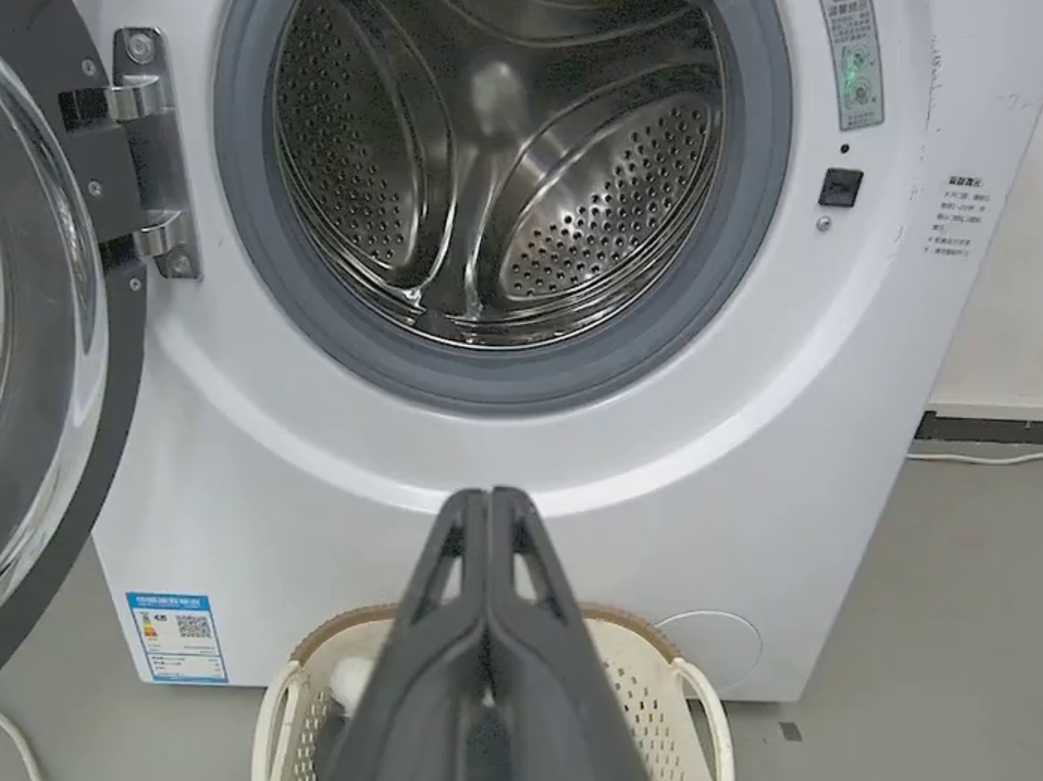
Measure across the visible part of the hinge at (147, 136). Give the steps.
True span ≈ 13.9 cm
Edge pixels: (128, 28), (172, 278)
Apparent span = √((172 - 128)² + (278 - 28)²) = 254 px
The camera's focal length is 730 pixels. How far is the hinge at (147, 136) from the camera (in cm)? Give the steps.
Distance = focal length × true span / apparent span = 730 × 13.9 / 254 = 39.9 cm
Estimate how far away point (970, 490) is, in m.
1.032
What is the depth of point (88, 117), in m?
0.372
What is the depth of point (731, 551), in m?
0.564
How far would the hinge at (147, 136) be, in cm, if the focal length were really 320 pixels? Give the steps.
Distance = focal length × true span / apparent span = 320 × 13.9 / 254 = 17.5 cm
